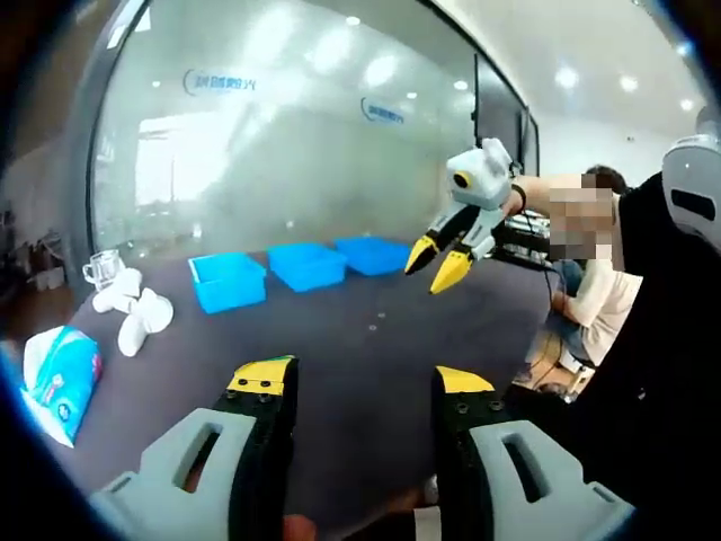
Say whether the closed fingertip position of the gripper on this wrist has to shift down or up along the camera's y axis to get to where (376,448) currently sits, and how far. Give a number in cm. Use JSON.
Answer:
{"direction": "down", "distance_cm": 9.4}

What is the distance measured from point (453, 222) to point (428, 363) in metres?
0.184

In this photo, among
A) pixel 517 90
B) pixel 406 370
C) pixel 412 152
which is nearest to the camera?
pixel 406 370

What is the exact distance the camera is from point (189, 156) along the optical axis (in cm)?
47.7

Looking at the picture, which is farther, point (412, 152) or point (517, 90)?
point (517, 90)

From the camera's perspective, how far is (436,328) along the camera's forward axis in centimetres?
31.8

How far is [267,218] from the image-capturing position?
0.691 metres

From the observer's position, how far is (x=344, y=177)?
0.831 meters

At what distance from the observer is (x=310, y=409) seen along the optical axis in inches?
6.89

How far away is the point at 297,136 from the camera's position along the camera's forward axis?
67.4 centimetres

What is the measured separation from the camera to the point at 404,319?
34.4 centimetres

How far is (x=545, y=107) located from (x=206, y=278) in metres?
3.842

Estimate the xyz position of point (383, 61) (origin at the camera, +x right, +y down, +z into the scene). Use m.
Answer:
(0.069, -0.855, 0.772)

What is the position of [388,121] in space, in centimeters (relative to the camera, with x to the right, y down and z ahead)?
(8.6, -57.7, 88.1)

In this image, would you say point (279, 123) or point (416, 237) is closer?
point (279, 123)

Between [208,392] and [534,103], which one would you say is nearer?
[208,392]

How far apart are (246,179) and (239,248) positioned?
0.208m

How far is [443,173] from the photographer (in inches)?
47.65

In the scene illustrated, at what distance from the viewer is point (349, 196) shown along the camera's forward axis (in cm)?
87.0

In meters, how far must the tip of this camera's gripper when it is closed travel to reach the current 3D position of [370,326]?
0.201

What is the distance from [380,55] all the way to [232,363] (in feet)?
3.754

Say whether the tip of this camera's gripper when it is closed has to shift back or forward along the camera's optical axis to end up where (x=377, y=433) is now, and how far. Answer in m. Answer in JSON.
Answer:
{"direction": "forward", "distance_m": 0.031}

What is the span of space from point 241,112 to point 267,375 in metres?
0.733

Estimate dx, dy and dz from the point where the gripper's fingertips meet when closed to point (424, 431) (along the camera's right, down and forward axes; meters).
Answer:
(0.049, 0.092, 0.032)

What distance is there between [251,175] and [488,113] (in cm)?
85.2

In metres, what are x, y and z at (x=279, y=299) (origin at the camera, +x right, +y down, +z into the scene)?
(-0.147, 0.067, 0.380)

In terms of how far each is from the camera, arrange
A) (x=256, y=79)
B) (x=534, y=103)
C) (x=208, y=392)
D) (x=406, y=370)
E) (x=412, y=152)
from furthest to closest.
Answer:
(x=534, y=103) → (x=412, y=152) → (x=256, y=79) → (x=406, y=370) → (x=208, y=392)
